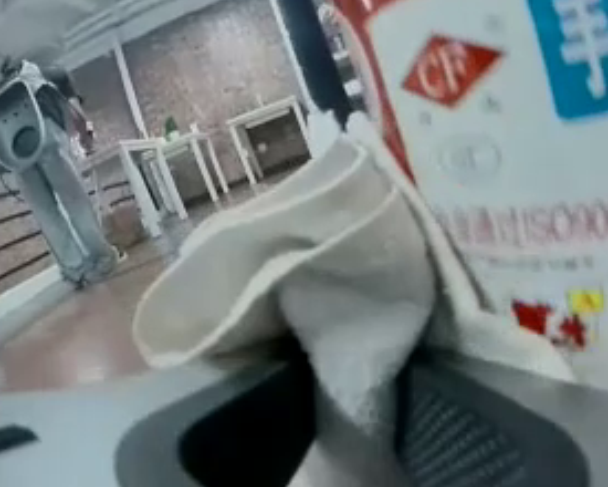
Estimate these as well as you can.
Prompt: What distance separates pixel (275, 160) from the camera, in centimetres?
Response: Maybe 385.4cm.

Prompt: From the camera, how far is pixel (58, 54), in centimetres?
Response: Depth: 365.4cm.

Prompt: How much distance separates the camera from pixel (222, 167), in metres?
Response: Roughly 4.065m from the viewpoint.

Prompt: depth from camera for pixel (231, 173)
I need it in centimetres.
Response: Its depth is about 408.3cm.

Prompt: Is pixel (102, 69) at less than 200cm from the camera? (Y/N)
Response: N.

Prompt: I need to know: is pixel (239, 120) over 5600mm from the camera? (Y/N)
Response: N.

